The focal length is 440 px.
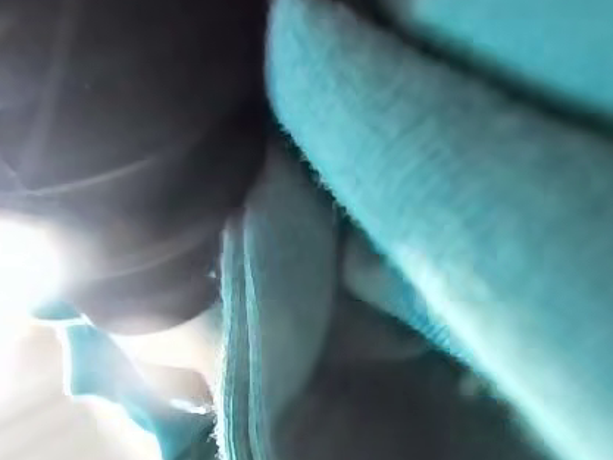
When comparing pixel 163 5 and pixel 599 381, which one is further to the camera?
pixel 163 5

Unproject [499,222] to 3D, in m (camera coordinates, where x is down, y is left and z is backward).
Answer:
(-0.001, -0.015, -0.033)

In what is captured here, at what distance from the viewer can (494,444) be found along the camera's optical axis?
77mm

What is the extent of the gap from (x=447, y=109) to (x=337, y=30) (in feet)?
0.056

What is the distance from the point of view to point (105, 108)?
67 millimetres

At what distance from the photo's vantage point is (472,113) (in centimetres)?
3.5

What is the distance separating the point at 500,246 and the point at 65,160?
6.0cm

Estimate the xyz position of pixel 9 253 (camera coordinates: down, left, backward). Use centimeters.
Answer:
(0.4, 5.9, -9.4)

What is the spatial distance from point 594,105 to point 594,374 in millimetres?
20

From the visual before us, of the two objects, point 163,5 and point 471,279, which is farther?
point 163,5

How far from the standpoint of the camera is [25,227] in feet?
0.280

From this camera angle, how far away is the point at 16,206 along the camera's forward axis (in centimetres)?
8.0

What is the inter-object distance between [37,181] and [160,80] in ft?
0.079

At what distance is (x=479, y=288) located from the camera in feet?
0.114

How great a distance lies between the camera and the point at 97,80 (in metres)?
0.064

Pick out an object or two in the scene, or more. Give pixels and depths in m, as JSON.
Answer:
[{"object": "teal garment", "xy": [549, 199], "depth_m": 0.031}]

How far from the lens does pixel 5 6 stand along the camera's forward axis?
49 mm

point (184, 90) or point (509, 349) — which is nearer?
point (509, 349)
